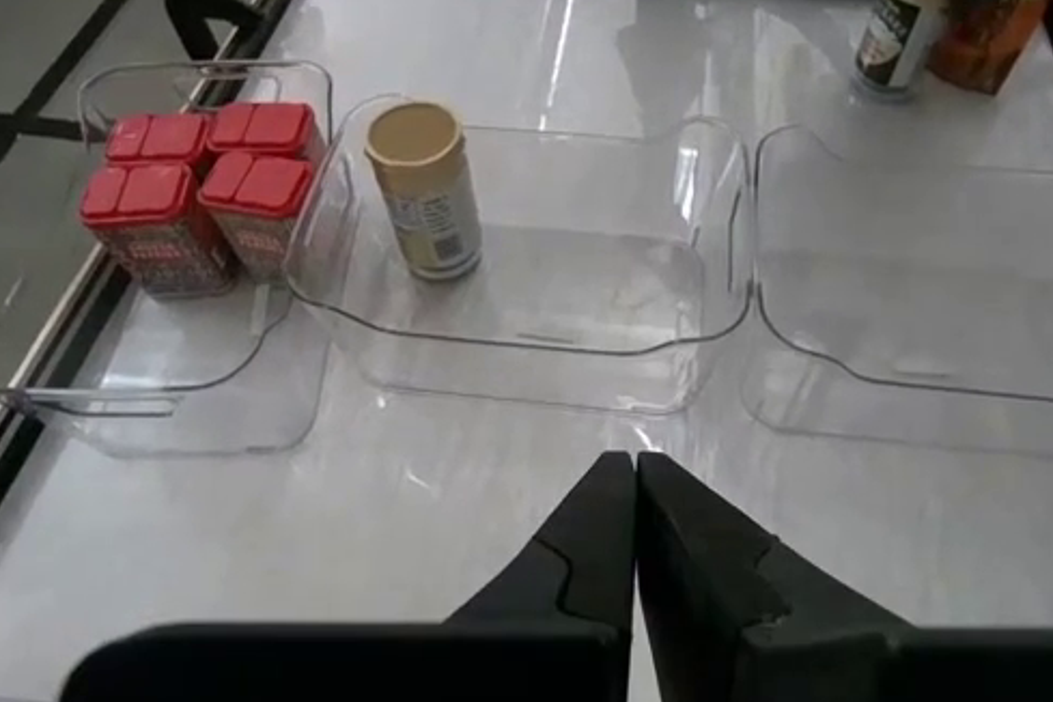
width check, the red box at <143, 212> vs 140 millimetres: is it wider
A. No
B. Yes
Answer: A. No
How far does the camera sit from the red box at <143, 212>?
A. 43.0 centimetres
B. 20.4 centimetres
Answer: A. 43.0 centimetres
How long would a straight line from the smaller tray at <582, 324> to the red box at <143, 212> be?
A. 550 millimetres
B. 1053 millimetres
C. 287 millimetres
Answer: C. 287 millimetres
